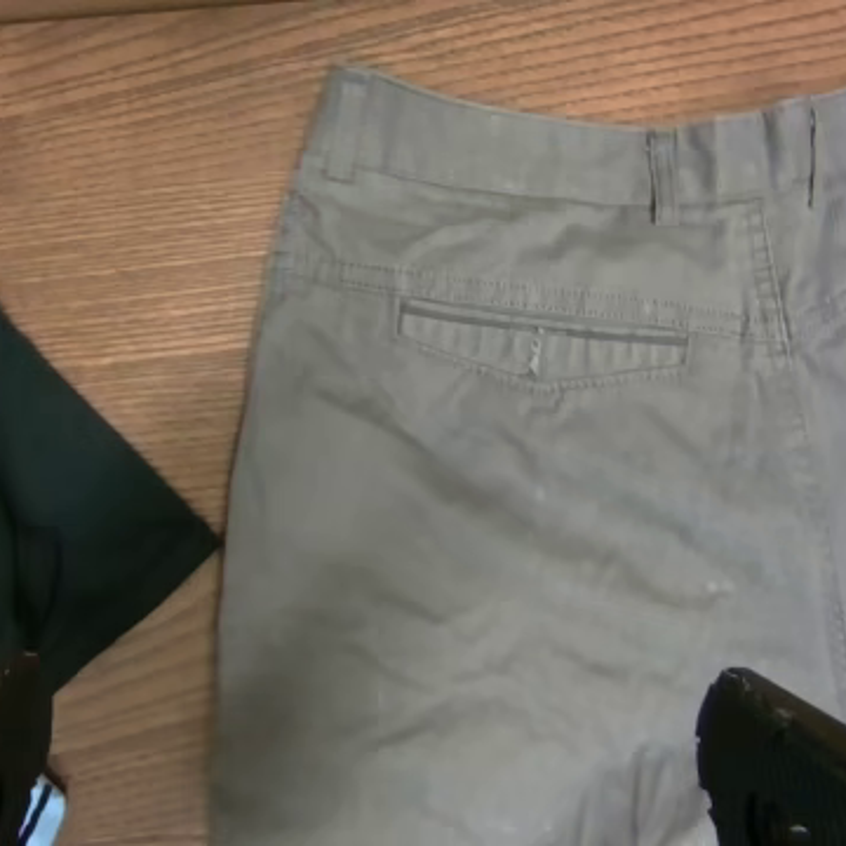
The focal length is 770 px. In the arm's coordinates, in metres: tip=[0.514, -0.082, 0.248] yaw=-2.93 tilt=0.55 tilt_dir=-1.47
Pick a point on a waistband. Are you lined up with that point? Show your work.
Waistband: pixel (395, 130)
Where the gripper would land: (343, 546)
Error right in the image ≈ 0.023 m
Error up in the image ≈ 0.196 m
Image right, in the arm's axes = (cos(yaw), sin(yaw)) = (cos(-2.93), sin(-2.93)) = (-0.978, -0.210)
Image up, in the arm's axes = (-sin(yaw), cos(yaw)) = (0.210, -0.978)
Move = error right × image right + error up × image up = 0.023 × (-0.978, -0.210) + 0.196 × (0.210, -0.978) = (0.019, -0.197) m
New position = tip + move = (0.514, -0.082) + (0.019, -0.197) = (0.533, -0.279) m
Length of the move = √(0.019² + (-0.197)²) = 0.198 m
Lined up (within 0.02 m)? 0.198 ≥ 0.02, so no
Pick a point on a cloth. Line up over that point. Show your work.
Cloth: pixel (689, 419)
Where the gripper would land: (343, 546)
Error right in the image ≈ 0.162 m
Error up in the image ≈ 0.059 m
Image right, in the arm's axes = (cos(yaw), sin(yaw)) = (cos(-2.93), sin(-2.93)) = (-0.978, -0.210)
Image up, in the arm's axes = (-sin(yaw), cos(yaw)) = (0.210, -0.978)
Move = error right × image right + error up × image up = 0.162 × (-0.978, -0.210) + 0.059 × (0.210, -0.978) = (-0.146, -0.092) m
New position = tip + move = (0.514, -0.082) + (-0.146, -0.092) = (0.368, -0.174) m
Length of the move = √((-0.146)² + (-0.092)²) = 0.173 m
Lined up to begin with (within 0.02 m)? 0.173 ≥ 0.02, so no
